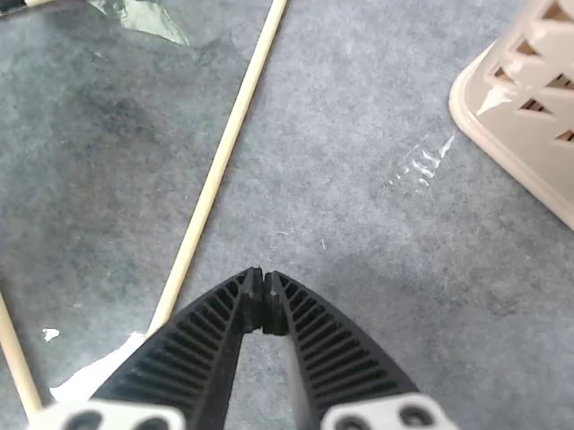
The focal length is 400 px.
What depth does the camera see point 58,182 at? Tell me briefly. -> 17.3 centimetres or so.
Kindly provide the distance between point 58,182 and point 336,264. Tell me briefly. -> Looks like 12.3 centimetres.
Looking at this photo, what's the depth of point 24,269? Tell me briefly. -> Roughly 16.6 centimetres.
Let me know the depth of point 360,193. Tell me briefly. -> 17.0 centimetres, roughly.
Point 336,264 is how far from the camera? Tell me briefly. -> Around 16.4 centimetres.
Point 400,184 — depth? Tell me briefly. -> Estimated at 17.0 centimetres.
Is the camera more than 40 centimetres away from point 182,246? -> no
